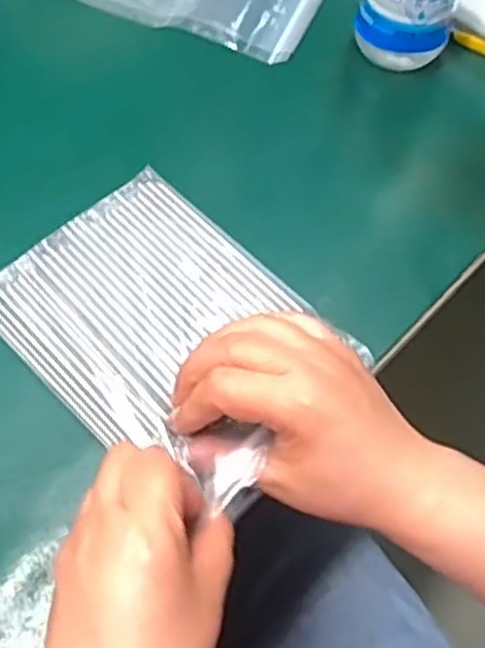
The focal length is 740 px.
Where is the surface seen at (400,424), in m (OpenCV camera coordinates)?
(0.076, 0.048, 0.371)

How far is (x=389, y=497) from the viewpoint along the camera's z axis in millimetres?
352

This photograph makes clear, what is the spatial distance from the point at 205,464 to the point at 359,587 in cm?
26.8

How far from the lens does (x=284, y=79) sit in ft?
1.814

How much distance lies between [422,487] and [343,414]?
0.052 m

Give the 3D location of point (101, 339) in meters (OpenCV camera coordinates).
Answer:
(-0.077, 0.008, 0.401)

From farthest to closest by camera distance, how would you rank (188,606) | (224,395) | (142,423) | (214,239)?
(214,239) → (142,423) → (224,395) → (188,606)

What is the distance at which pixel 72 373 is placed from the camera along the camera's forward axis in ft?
1.287

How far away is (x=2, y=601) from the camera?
0.350 meters

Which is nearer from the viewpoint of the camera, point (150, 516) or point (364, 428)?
point (150, 516)

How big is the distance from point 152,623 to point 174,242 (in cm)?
21.6

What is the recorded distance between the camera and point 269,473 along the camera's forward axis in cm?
35.2

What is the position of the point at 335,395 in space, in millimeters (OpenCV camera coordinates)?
(42, 31, 341)

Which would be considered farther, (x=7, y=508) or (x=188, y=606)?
(x=7, y=508)

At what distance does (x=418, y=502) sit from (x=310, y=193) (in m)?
0.311

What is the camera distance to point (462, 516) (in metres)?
0.354

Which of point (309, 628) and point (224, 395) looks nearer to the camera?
point (224, 395)

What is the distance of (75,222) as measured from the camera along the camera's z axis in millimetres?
438

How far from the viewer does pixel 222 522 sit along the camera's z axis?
0.347 m

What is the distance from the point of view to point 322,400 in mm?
338

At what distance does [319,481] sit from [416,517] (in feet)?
0.157

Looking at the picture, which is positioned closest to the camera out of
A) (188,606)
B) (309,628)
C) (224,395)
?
(188,606)

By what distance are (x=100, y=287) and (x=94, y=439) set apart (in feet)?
0.279
